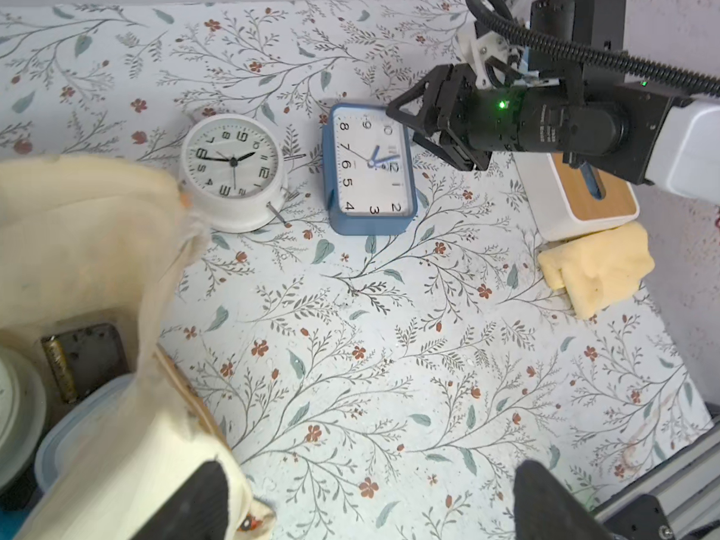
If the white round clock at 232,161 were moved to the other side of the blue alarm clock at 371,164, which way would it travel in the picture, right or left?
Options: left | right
right

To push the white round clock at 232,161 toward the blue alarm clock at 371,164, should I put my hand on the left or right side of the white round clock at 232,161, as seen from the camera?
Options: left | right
left

